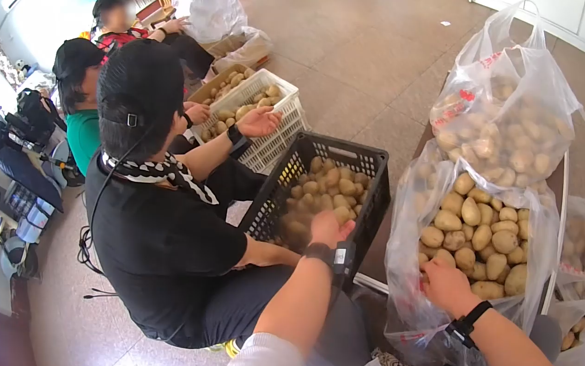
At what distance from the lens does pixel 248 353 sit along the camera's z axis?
0.35 metres

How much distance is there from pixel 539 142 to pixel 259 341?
2.915 ft

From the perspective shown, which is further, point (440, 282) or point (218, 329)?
point (218, 329)

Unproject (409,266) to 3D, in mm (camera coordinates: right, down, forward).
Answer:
(246, 182, 554)

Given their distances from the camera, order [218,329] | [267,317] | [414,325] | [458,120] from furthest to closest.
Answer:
[458,120]
[218,329]
[414,325]
[267,317]

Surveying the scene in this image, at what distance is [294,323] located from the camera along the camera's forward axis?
1.388 feet

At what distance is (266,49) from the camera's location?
1901 mm

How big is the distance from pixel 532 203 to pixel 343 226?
0.48 meters

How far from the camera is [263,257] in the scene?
0.69 m

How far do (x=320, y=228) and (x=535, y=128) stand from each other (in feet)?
2.28

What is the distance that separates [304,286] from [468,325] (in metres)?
0.30

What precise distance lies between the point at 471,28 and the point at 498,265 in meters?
2.21

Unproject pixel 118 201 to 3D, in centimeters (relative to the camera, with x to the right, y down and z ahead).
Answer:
(-33.1, 3.8, 46.4)

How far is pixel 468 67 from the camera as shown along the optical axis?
0.72 metres

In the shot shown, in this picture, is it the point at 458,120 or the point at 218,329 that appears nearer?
the point at 218,329

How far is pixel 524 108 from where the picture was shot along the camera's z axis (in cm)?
62.8

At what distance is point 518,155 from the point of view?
0.59m

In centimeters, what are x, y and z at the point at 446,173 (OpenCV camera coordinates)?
(41.2, -2.3, 68.7)

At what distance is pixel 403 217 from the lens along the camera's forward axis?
67.1cm

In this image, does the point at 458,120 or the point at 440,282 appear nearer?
the point at 440,282

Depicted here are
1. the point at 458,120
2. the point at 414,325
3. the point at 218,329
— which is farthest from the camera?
the point at 458,120

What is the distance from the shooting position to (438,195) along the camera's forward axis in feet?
2.11

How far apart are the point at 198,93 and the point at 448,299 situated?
1.73 meters
